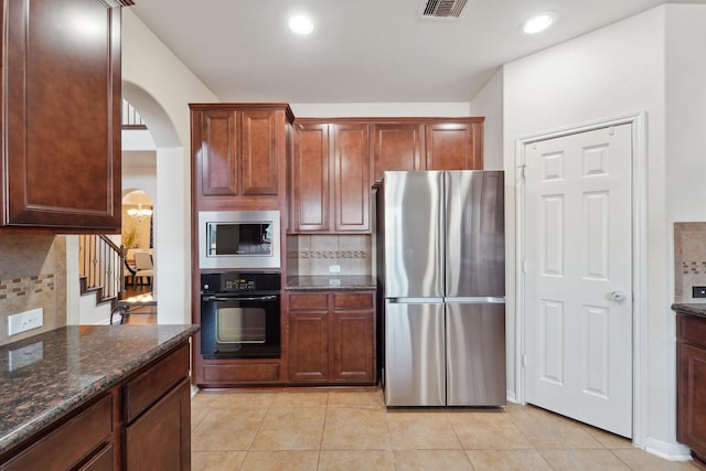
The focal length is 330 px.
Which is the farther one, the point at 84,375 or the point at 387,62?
the point at 387,62

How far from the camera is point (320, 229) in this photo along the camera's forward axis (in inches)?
128

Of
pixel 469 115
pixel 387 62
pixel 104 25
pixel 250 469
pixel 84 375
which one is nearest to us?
pixel 84 375

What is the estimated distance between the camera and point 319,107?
140 inches

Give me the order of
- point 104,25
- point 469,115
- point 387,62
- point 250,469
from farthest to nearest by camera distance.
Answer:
point 469,115
point 387,62
point 250,469
point 104,25

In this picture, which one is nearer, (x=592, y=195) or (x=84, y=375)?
(x=84, y=375)

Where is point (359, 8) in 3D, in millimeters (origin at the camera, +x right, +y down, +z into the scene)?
(37, -1404, 2066)

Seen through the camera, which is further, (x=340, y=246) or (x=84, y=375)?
(x=340, y=246)

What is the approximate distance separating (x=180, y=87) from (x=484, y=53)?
94.9 inches

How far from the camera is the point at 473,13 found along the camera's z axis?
212cm

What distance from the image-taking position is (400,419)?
2449 millimetres

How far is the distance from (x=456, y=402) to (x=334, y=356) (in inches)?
40.1

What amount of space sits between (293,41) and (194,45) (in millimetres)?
741

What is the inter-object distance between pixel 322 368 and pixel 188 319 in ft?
3.94

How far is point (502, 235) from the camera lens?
252 centimetres

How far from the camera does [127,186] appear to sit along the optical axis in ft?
20.2

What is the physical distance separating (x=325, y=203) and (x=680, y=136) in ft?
8.46

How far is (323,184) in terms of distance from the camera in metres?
3.26

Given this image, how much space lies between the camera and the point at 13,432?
77cm

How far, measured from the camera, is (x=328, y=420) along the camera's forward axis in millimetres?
2432

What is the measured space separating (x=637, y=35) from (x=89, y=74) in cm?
301

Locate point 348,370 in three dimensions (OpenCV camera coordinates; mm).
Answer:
(-43, 1153, 2865)

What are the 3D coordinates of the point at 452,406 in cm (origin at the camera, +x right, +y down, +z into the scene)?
(77, 132, 258)
